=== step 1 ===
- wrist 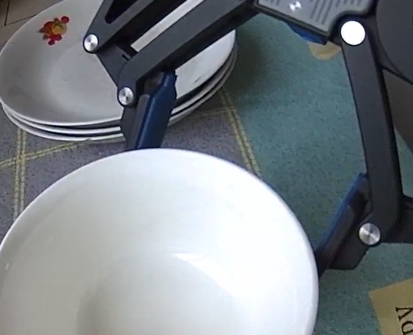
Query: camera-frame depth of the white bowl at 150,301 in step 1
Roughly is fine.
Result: approx. 7 inches
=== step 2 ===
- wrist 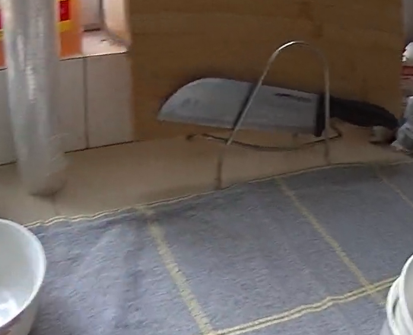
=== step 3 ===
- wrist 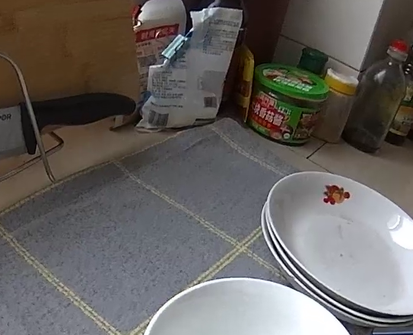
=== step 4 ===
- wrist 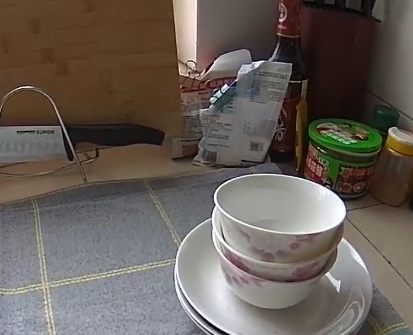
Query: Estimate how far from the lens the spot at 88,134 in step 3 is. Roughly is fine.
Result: approx. 20 inches
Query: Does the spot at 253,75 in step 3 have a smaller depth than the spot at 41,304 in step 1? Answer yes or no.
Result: no
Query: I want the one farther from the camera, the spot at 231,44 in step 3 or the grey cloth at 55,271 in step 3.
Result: the spot at 231,44 in step 3
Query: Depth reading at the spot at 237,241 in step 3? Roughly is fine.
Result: approx. 16 inches
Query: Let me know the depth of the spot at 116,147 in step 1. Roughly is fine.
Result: approx. 12 inches
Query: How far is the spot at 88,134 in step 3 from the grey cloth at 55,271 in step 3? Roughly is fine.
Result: approx. 8 inches
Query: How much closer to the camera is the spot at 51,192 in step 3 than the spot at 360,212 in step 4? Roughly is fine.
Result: 7 inches
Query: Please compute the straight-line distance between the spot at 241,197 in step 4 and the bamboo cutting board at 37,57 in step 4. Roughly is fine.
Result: approx. 12 inches
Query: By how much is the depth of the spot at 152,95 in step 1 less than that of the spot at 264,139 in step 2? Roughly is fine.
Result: 14 inches
